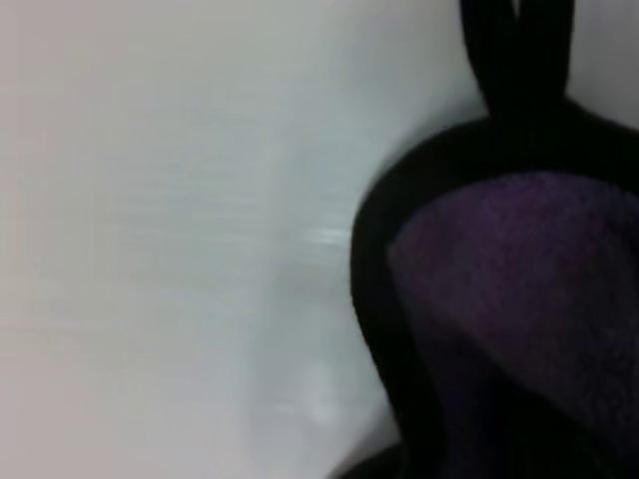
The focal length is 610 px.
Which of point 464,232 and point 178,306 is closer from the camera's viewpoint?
point 464,232

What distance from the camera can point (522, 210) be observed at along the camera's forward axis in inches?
4.60

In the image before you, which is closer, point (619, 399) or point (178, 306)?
point (619, 399)

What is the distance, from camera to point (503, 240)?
0.118m

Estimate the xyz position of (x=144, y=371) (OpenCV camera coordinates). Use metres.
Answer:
(-0.040, 0.030, 0.144)

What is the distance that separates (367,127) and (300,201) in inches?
0.83

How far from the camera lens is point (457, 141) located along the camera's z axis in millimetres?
118

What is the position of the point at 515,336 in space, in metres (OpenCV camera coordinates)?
(0.039, 0.018, 0.119)

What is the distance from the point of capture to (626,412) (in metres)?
0.108

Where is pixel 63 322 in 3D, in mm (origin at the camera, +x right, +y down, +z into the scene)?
(-58, 18, 143)

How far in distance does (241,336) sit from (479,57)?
78 mm

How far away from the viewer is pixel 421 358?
123 millimetres

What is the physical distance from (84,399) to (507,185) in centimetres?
10.9

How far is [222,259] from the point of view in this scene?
5.32 inches

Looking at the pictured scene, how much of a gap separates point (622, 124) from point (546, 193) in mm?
19

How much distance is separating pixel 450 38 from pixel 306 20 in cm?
2.8

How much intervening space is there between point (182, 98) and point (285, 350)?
0.060 m

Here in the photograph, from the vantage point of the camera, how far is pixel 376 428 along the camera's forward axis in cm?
14.2

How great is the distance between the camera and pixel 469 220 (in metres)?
0.119

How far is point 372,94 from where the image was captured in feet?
0.404
